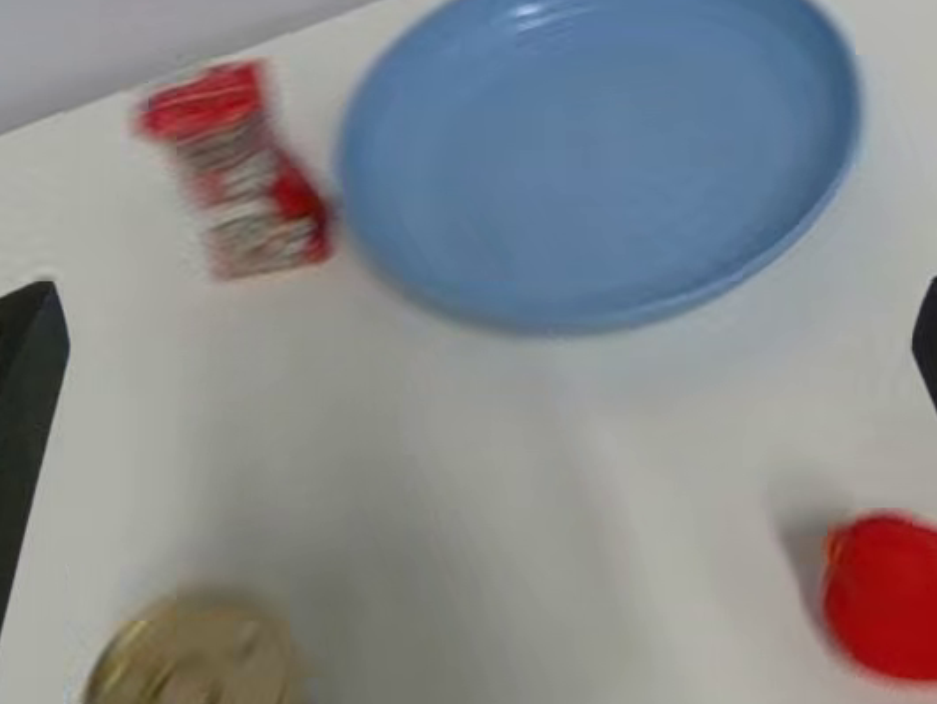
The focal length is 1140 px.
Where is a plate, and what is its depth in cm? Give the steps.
Pixel: (596, 138)
Edge pixels: (339, 193), (860, 89)
Size in pixels = √((860 - 339)² + (193 - 89)²) = 531 px
True size ≈ 20.0 cm
Depth = focal length × true size / size in pixels = 1140 × 20.0 / 531 = 42.9 cm
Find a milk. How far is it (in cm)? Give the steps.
Pixel: (237, 168)
Edge pixels: (188, 199), (289, 153)
Size in pixels = √((289 - 188)² + (199 - 153)²) = 111 px
True size ≈ 4.2 cm
Depth = focal length × true size / size in pixels = 1140 × 4.2 / 111 = 43.1 cm
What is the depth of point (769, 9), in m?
0.46
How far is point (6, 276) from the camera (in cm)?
50.8
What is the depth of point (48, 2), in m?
0.54
